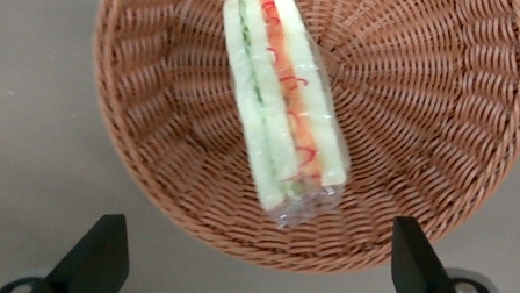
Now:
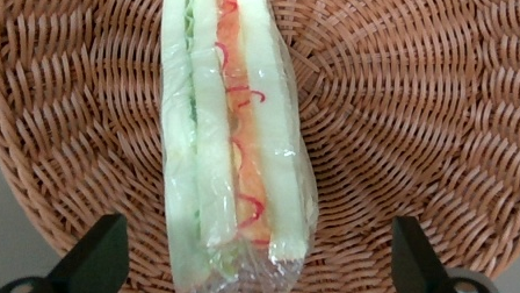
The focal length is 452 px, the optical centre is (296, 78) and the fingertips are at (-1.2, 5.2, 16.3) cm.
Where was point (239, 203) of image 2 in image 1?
[298, 152]
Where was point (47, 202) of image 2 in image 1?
[152, 174]
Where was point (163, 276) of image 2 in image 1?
[237, 224]
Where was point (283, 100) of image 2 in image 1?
[320, 83]
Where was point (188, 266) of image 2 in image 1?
[270, 195]
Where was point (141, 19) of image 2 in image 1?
[204, 34]
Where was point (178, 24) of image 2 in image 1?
[238, 37]
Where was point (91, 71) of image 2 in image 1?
[169, 77]
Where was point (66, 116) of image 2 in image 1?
[156, 111]
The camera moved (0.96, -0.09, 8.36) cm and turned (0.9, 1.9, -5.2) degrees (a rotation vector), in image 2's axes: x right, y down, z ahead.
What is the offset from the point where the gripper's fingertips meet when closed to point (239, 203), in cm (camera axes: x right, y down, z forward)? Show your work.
Match in image 1: (298, 152)
Lens distortion: small
With the camera's turn undone = (298, 152) rotated by (-0.9, -1.9, 5.2) degrees = (276, 159)
Shift in y = 159 - 203 = -44 px
Pixels from centre = 159 - 78 = 81 px
Depth = (focal length * move down - pixels from centre * move ahead) / shift = (452 * (-0.09) - 81 * 8.36) / (-44) = (-40.68 - 677.16) / (-44) = -717.84 / (-44) = 16.3 cm
Right of the camera = (x - centre x) * depth / focal length = (239 - 296) * 16.3 / 452 = -2.1 cm
Down from the camera = (y - centre y) * depth / focal length = (203 - 78) * 16.3 / 452 = 4.5 cm
From the fingertips = (right, down, depth) - fingertips = (-2.1, 4.5, 16.3) - (-1.2, 5.2, 16.3) = (-0.9, -0.7, 0.0) cm
Between the fingers? yes
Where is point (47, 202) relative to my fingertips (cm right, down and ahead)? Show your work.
Match in image 1: (152, 174)
Lens distortion: small
With the camera's turn undone = (152, 174) rotated by (-0.9, -1.9, 5.2) degrees = (126, 168)
Shift in x = 126 - 47 = 79 px
Pixels from centre = 126 - 296 = -170 px
Depth = (focal length * move right - pixels from centre * move ahead) / shift = (452 * 0.96 - (-170) * 8.36) / 79 = (433.92 - (-1421.2)) / 79 = 1855.12 / 79 = 23.5 cm
Right of the camera ~ -13.2 cm
Down from the camera ~ 6.5 cm
From the fingertips = (right, down, depth) - fingertips = (-13.2, 6.5, 23.5) - (-1.2, 5.2, 16.3) = (-12.0, 1.3, 7.2) cm
Between the fingers? no
